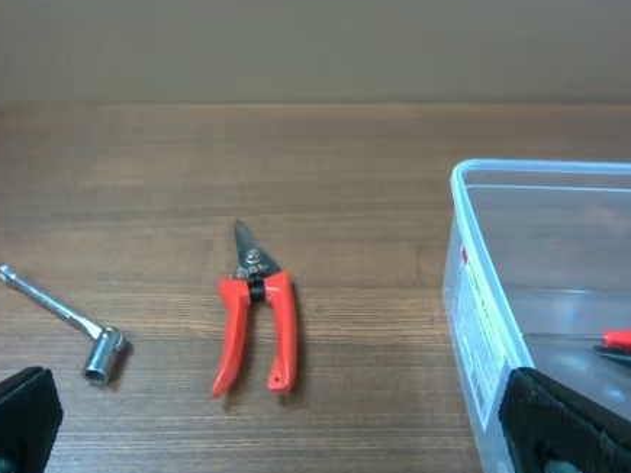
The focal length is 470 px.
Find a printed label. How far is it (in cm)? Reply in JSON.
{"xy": [477, 324], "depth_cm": 21.2}
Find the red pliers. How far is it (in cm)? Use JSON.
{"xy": [258, 282], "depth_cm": 33.8}
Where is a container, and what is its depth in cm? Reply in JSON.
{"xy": [599, 245], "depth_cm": 31.3}
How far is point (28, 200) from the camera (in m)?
0.449
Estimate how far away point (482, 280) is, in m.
0.205
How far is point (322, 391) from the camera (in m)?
0.277
